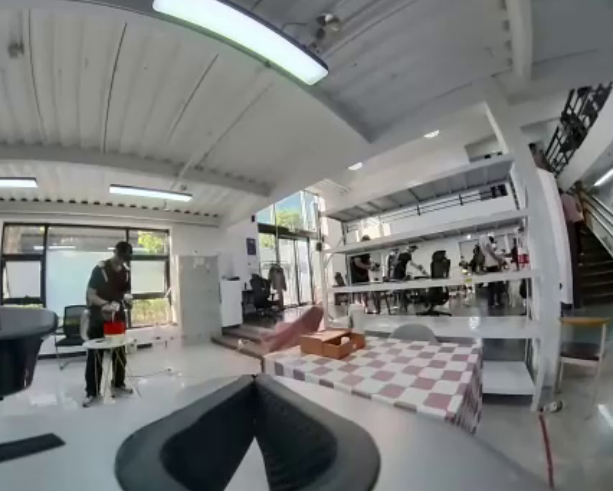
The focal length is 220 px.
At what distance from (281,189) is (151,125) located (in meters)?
2.299

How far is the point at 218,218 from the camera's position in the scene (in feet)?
16.675

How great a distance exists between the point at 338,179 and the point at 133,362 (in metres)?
8.148

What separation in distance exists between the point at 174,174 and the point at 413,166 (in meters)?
6.875

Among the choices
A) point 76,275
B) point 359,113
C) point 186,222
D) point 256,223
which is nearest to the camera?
point 359,113

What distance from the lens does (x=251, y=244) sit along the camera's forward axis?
5.801 m

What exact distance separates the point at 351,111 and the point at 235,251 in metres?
4.177

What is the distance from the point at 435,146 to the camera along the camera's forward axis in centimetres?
631.8

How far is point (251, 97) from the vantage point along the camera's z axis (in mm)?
1903

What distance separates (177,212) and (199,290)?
6.088 feet

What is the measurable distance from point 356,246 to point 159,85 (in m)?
2.402

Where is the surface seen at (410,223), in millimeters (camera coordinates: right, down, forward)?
(3489, -747, 7246)

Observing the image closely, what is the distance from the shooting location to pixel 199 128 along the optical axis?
6.996 feet

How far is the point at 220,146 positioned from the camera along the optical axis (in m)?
2.543

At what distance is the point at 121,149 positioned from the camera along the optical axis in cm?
197.6

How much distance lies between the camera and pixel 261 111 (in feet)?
6.982

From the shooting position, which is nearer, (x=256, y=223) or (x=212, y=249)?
(x=212, y=249)

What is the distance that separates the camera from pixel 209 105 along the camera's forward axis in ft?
6.116

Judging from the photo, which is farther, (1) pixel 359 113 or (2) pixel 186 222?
(2) pixel 186 222

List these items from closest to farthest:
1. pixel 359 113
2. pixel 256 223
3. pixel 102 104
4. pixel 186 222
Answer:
pixel 102 104, pixel 359 113, pixel 186 222, pixel 256 223

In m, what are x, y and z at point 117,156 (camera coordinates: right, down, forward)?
(-2.289, -1.219, 2.008)

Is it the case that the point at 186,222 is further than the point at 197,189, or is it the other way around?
the point at 186,222

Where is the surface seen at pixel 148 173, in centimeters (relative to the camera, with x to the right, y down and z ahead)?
(-200.7, -101.5, 232.9)
